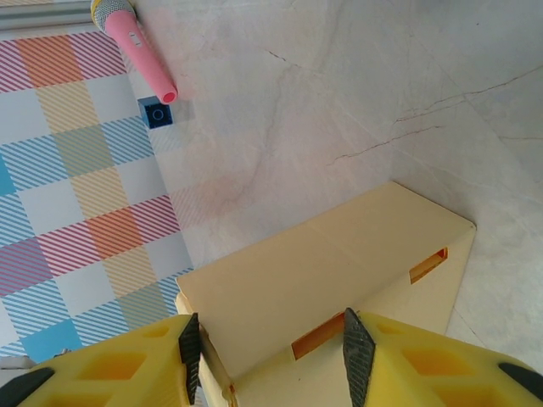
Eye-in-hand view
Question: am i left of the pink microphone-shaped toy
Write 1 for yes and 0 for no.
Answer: 0

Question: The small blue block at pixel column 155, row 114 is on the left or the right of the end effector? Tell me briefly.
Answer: Left, I think.

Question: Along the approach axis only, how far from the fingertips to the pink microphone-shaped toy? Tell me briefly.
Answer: Still 38.9 cm.

